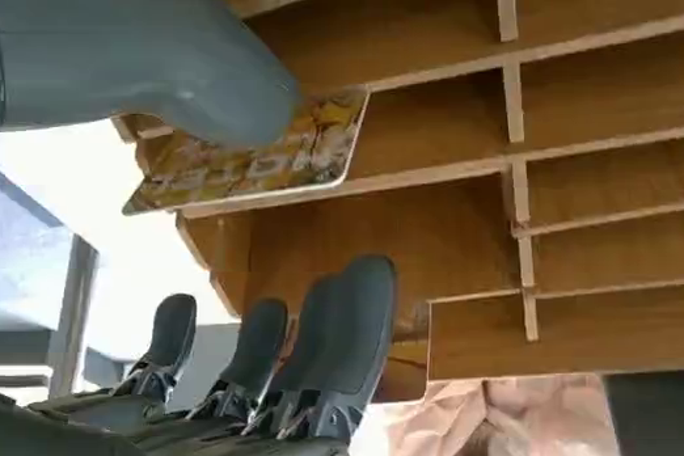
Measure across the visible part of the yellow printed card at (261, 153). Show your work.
Actual size ≈ 5.5 cm
Edges: (142, 180), (357, 133)
Size in the image = sqrt((357 - 142)^2 + (180 - 133)^2) = 220 px
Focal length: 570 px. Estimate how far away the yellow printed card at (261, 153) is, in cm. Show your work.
Distance = focal length * actual size / size in the image = 570 * 5.5 / 220 = 14.2 cm
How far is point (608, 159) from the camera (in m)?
0.16
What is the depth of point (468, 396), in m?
0.79
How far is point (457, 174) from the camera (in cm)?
15.5
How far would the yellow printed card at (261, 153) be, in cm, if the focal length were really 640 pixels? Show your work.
Distance = focal length * actual size / size in the image = 640 * 5.5 / 220 = 16.0 cm
